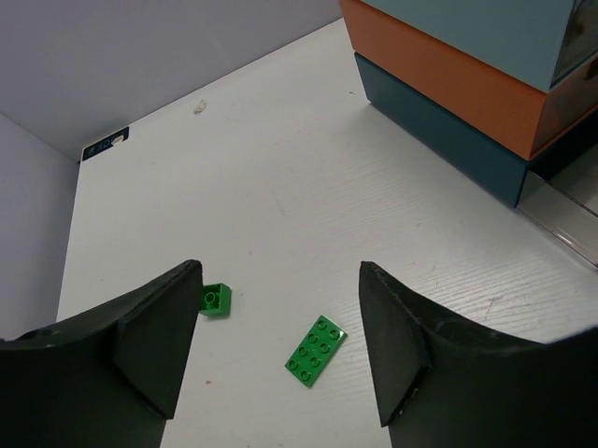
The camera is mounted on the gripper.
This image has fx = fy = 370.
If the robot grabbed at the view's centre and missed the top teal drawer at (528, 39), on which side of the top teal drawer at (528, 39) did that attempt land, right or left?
left
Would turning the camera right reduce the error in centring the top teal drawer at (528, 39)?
yes
